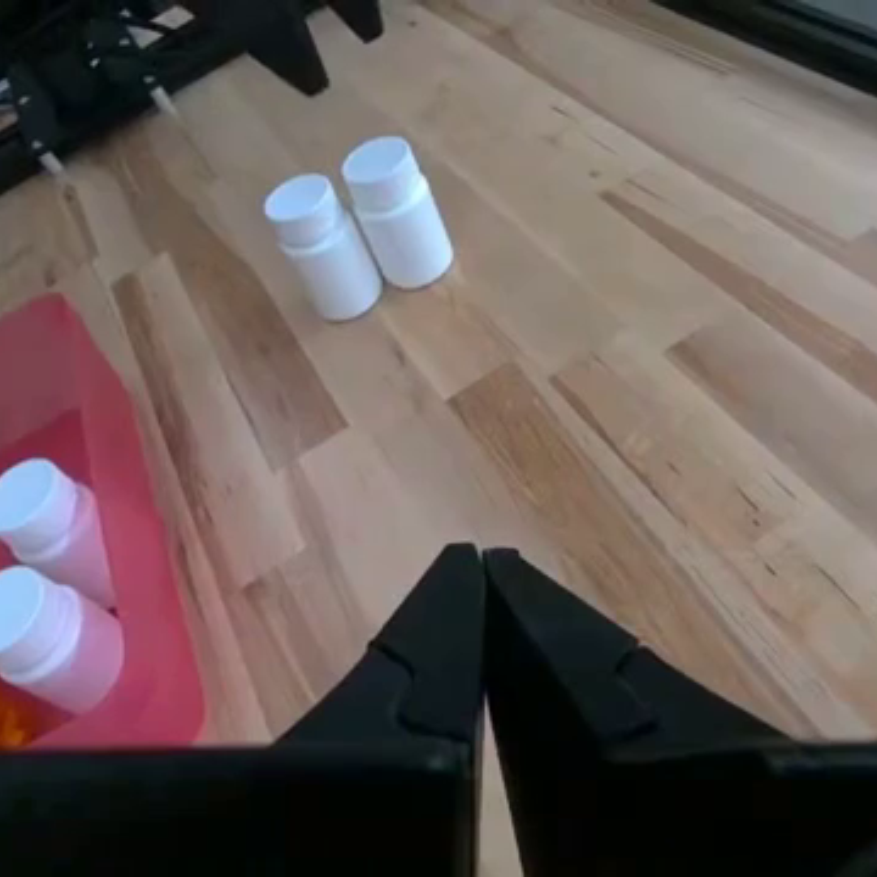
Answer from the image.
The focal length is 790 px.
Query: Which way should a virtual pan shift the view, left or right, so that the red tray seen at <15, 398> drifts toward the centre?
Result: Left.
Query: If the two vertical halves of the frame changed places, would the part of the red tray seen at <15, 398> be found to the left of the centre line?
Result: No.
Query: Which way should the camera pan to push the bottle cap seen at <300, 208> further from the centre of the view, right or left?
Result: Right.
